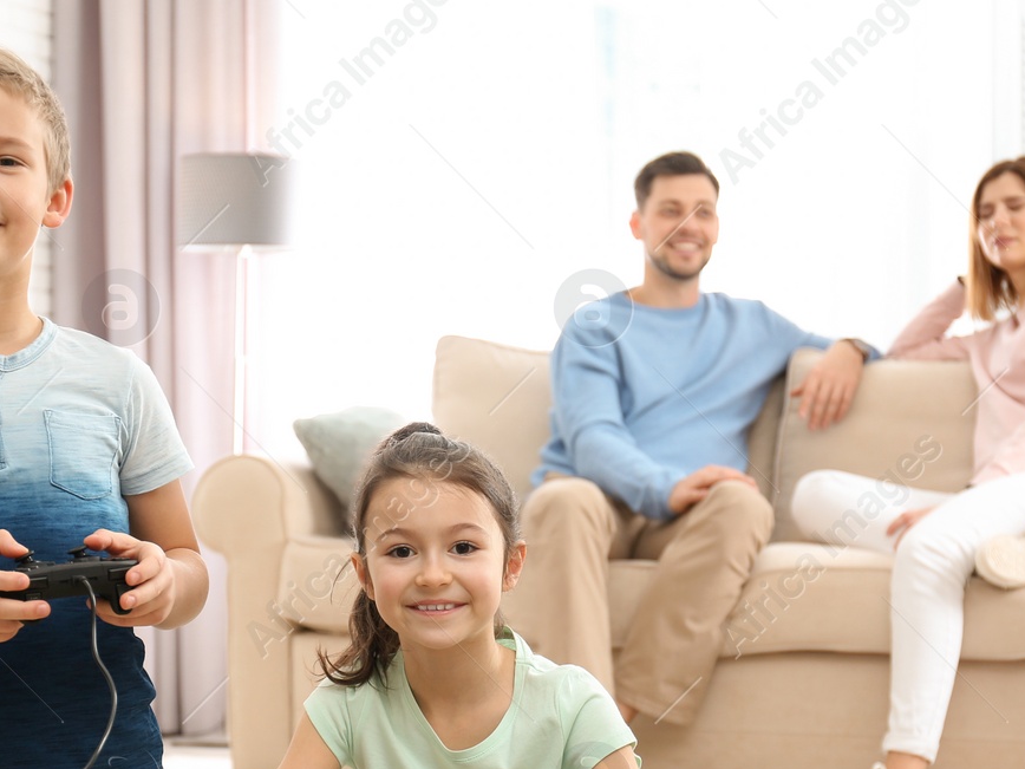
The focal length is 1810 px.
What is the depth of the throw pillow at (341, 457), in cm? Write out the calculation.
Endpoints: (403, 419), (346, 519)
Actual span ≈ 22.4 cm
Span in pixels = √((403 − 346)² + (519 − 419)²) = 115 px
Distance from the camera = focal length × actual span / span in pixels = 1810 × 22.4 / 115 = 352.6 cm
